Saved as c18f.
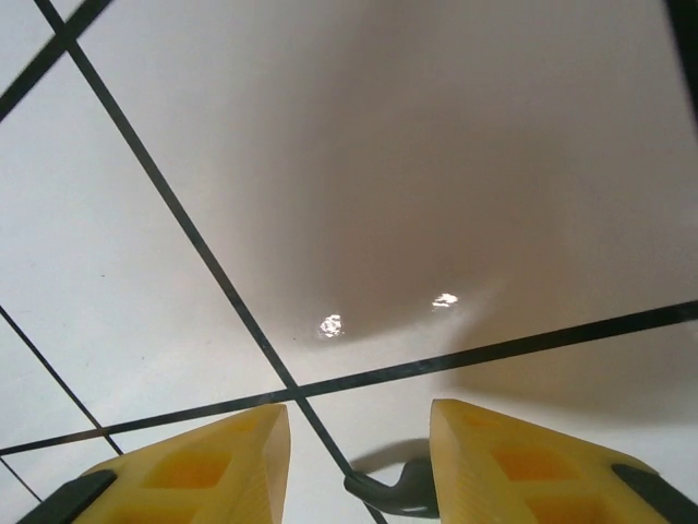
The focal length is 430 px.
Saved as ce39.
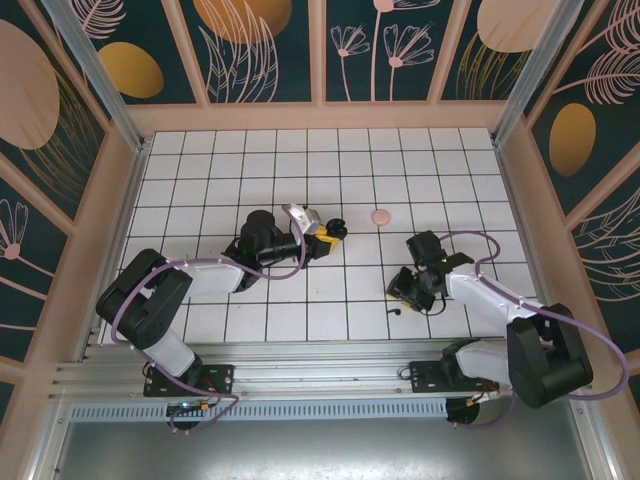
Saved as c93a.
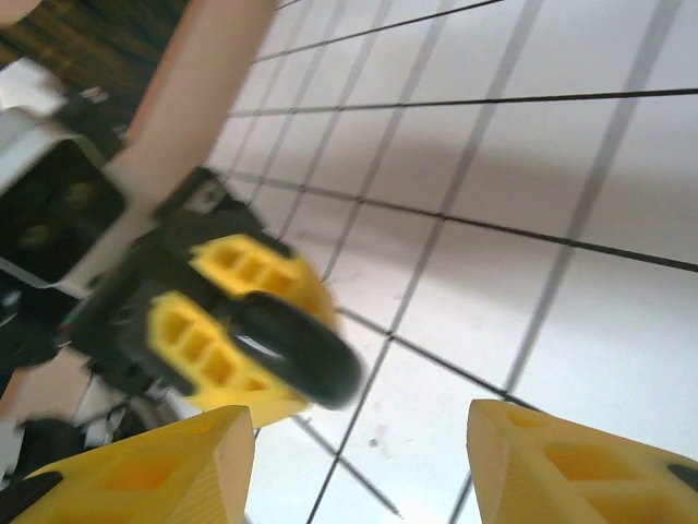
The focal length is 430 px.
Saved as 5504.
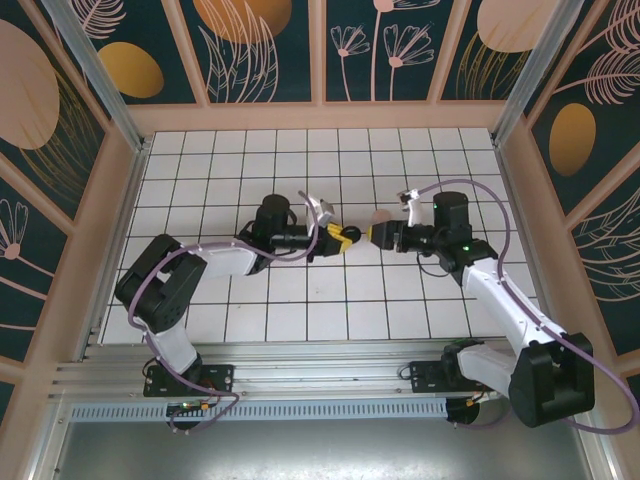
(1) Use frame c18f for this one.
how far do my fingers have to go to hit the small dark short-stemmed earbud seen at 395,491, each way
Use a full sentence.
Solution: The hand-frame displacement from the fingertips to the small dark short-stemmed earbud seen at 395,491 is 0.4in to the right, 1.2in down and 0.2in forward.
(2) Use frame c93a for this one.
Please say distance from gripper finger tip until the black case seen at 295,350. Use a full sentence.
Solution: The black case seen at 295,350 is located 1.3in from the end effector's fingertips.
